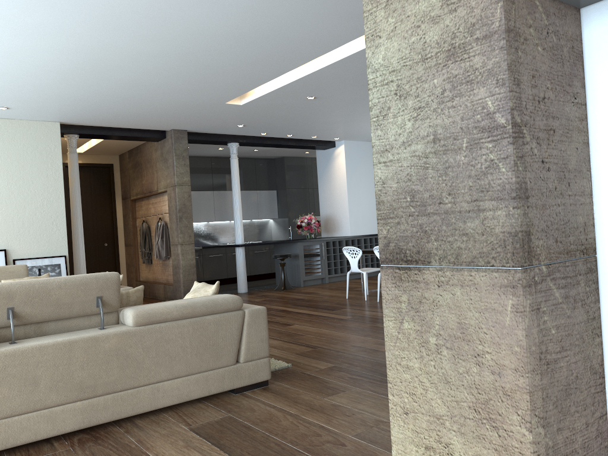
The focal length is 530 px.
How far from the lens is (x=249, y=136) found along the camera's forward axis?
10.2 metres

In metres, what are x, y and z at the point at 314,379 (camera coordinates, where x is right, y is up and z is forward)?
(0.08, -1.15, 3.99)

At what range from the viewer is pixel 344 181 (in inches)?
447

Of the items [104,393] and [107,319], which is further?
[107,319]

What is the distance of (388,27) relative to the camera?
1.66 meters

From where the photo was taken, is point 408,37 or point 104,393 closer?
point 408,37

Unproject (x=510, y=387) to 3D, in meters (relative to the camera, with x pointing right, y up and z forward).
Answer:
(0.54, -0.42, 1.37)

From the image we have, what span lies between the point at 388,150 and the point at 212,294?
2.77 m

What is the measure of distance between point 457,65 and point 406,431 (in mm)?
1124

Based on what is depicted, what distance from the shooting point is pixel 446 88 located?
1490 mm

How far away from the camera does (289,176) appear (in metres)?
13.2

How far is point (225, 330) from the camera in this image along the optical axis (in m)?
3.69

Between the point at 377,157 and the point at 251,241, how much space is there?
1134cm

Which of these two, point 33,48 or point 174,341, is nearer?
point 174,341

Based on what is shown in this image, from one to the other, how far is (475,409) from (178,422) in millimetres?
2290

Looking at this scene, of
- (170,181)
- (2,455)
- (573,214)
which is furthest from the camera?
(170,181)

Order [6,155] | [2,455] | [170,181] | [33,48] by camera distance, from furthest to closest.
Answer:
[170,181] > [6,155] > [33,48] > [2,455]

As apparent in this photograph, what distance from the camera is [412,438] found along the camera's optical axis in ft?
5.44

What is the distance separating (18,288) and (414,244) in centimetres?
250

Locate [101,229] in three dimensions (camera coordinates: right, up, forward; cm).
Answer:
(-428, -3, 1114)

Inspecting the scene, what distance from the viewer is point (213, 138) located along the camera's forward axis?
9764 mm

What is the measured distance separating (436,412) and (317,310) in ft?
18.9

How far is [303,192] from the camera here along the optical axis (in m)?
13.4
